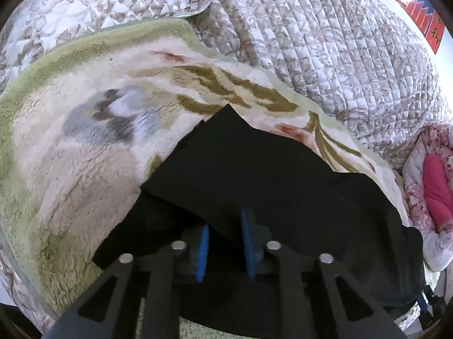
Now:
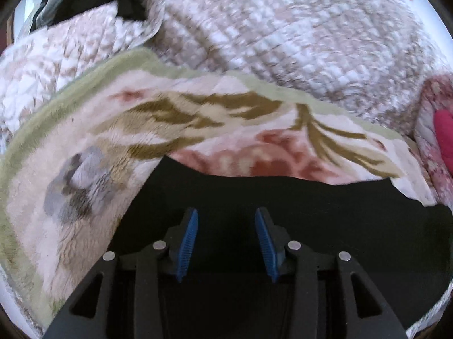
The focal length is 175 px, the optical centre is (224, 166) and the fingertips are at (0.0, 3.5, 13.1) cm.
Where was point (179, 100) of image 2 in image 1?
[220, 75]
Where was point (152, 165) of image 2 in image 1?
[194, 118]
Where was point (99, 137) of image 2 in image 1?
[144, 80]
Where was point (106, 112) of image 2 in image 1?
[148, 62]
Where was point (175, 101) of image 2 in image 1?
[217, 74]
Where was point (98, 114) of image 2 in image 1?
[139, 62]
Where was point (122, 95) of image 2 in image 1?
[163, 54]
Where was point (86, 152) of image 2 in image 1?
[127, 89]
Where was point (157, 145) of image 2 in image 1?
[200, 103]
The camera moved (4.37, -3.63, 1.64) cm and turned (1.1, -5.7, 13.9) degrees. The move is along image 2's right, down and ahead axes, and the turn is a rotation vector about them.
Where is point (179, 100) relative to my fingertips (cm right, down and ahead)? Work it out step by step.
In image 1: (220, 75)
Lens distortion: significant, but it mostly cancels in the depth
Without the rotation = (220, 75) rotated by (-1.1, 5.7, -13.9) degrees = (216, 81)
Parallax in x = 216 - 179 = 37 px
Pixels from centre = 216 - 224 = -8 px
Depth = (focal length * move right - pixels from centre * move ahead) / parallax = (175 * 4.37 - (-8) * 1.64) / 37 = (764.75 - (-13.12)) / 37 = 777.87 / 37 = 21.0 cm
Right of the camera: about -5.8 cm
Down from the camera: about -8.5 cm
Offset = (right, down, depth) - fingertips = (-5.8, -8.5, 21.0) - (0.0, 3.5, 13.1) = (-5.8, -12.0, 7.9) cm
Between the fingers? no
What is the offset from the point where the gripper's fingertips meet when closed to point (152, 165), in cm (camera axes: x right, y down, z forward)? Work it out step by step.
In image 1: (194, 118)
Lens distortion: small
Without the rotation = (194, 118) rotated by (-1.1, 5.7, -13.9) degrees = (202, 129)
Parallax in x = 202 - 152 = 50 px
Pixels from centre = 202 - 224 = -22 px
Depth = (focal length * move right - pixels from centre * move ahead) / parallax = (175 * 4.37 - (-22) * 1.64) / 50 = (764.75 - (-36.08)) / 50 = 800.83 / 50 = 16.0 cm
Right of the camera: about -7.0 cm
Down from the camera: about -0.1 cm
Offset = (right, down, depth) - fingertips = (-7.0, -0.1, 16.0) - (0.0, 3.5, 13.1) = (-7.0, -3.6, 2.9) cm
Between the fingers? no
